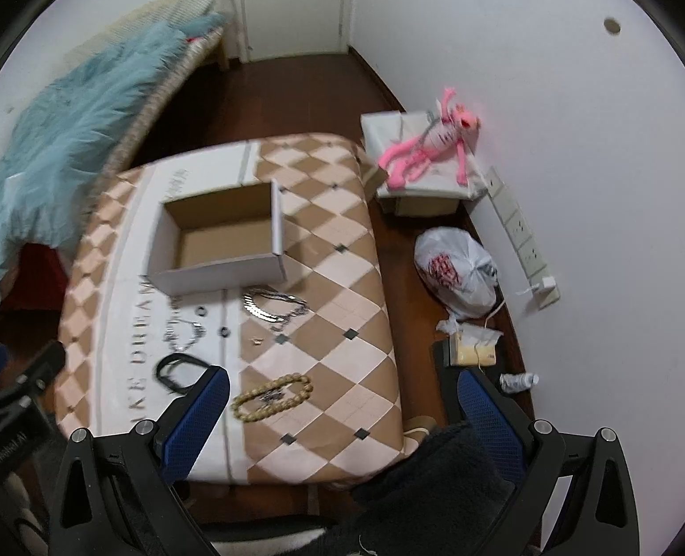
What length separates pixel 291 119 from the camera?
4.102ft

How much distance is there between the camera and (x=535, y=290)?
557 millimetres

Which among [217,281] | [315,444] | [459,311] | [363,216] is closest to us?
[315,444]

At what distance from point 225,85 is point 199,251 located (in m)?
1.878

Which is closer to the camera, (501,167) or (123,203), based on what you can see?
(123,203)

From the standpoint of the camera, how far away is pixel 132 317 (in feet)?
1.031

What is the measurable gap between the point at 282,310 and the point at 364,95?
1618 millimetres

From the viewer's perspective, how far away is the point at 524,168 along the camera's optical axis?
22.43 inches

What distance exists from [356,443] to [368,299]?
17.8 centimetres

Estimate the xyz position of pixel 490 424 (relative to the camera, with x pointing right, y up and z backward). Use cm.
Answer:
(5.2, -5.0, -7.4)

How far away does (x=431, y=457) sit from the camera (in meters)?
0.276

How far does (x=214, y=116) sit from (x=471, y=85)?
53.66 inches

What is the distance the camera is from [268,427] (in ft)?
0.889

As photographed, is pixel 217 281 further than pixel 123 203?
No

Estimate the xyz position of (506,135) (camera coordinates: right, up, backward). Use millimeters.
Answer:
(463, 412, -593)

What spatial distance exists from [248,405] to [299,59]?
244.8cm

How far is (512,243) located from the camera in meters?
0.684

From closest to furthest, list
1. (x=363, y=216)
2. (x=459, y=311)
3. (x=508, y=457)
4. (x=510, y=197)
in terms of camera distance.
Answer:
(x=508, y=457)
(x=363, y=216)
(x=510, y=197)
(x=459, y=311)

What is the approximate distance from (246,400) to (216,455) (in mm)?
85

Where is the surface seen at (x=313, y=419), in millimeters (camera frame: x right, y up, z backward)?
(-33, -160, -279)

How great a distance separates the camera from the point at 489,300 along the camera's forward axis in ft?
2.411

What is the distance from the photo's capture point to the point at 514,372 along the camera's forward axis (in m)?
0.688

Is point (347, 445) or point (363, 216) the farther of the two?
point (363, 216)
